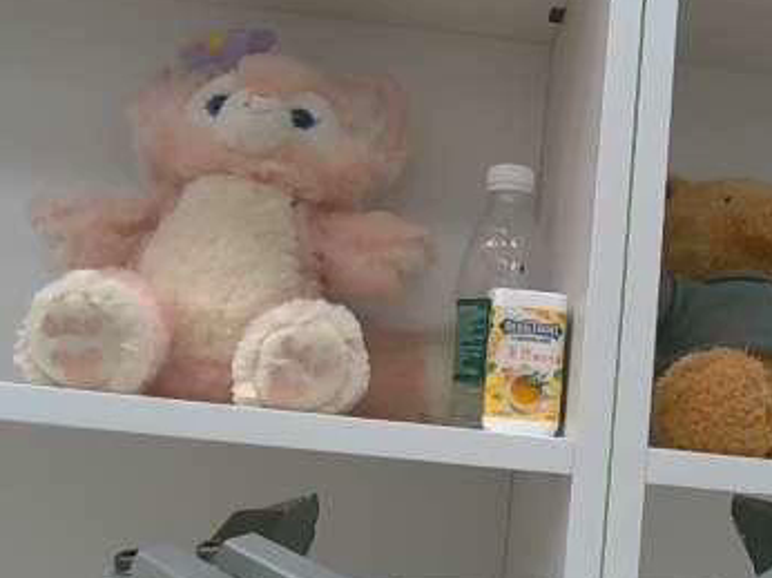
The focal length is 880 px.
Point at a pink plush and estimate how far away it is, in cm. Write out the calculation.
Position in the image: (190, 295)
Opposite edges: (37, 207), (430, 246)
Size in pixels = sqrt((430 - 37)^2 + (246 - 207)^2) = 395 px
Physical size: about 24.7 cm
Distance = focal length * physical size / size in pixels = 880 * 24.7 / 395 = 55.0 cm
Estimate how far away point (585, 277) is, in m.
0.470
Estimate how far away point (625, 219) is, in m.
0.465
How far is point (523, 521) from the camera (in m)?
0.593
